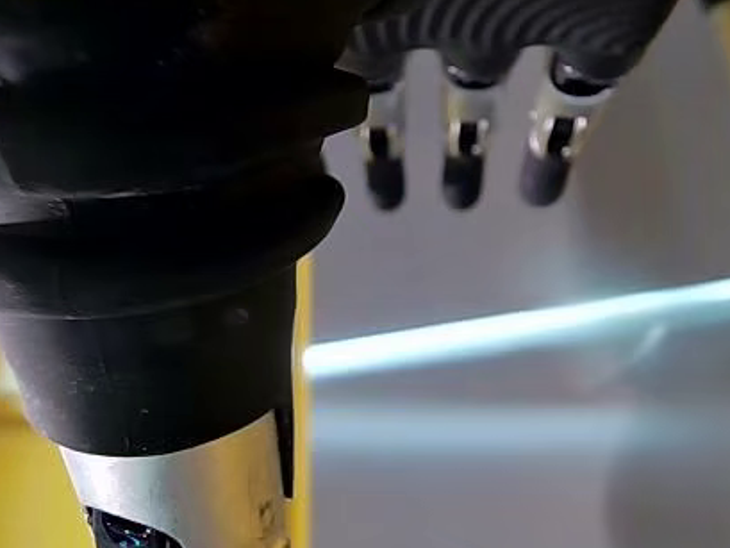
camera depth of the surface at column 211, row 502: 8.4 centimeters
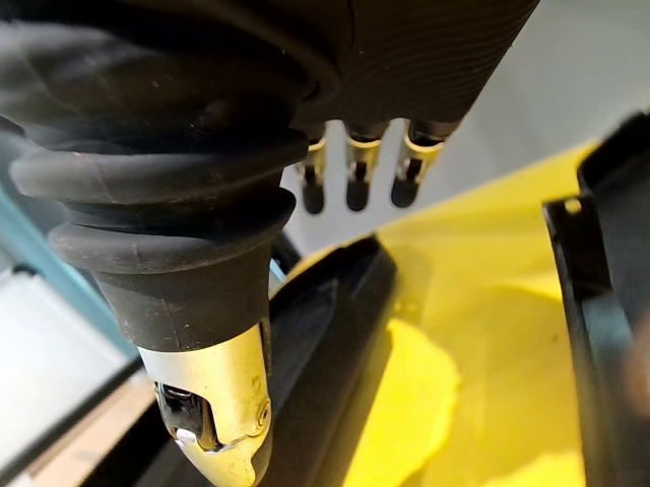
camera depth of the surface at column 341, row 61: 6.6 centimeters
